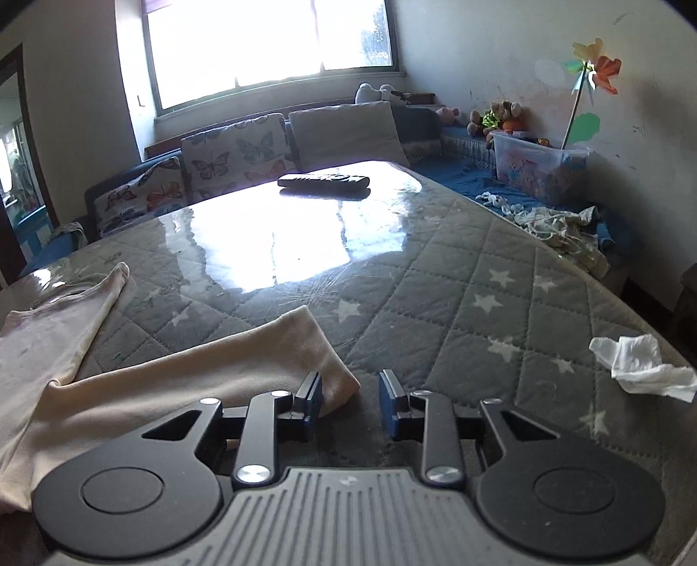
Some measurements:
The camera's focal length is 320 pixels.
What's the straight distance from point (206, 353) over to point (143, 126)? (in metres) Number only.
2.356
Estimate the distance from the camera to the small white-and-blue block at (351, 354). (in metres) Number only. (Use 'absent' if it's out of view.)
absent
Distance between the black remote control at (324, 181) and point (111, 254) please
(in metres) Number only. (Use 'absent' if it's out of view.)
0.381
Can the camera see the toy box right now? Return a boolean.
True
